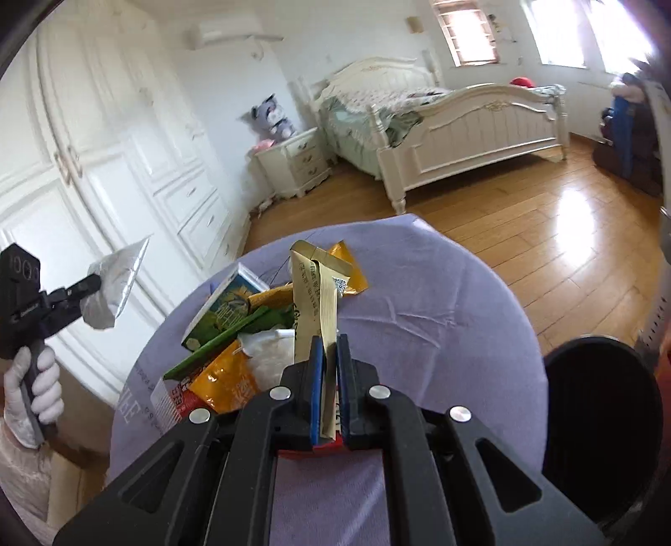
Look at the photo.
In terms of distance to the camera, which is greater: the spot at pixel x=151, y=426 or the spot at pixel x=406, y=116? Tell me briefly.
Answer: The farther one is the spot at pixel x=406, y=116.
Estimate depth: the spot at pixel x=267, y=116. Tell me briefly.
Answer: Its depth is about 7.5 feet.
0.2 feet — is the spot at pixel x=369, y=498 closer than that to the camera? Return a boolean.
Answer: false
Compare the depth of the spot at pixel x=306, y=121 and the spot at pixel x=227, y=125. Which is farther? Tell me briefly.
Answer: The spot at pixel x=306, y=121, I'd say.
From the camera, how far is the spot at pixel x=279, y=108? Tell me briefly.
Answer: Roughly 7.7 feet.
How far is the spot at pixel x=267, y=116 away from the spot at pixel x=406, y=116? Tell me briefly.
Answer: That's roughly 5.7 feet.
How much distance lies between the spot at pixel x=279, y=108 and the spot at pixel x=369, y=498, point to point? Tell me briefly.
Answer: Just about 10.1 feet.
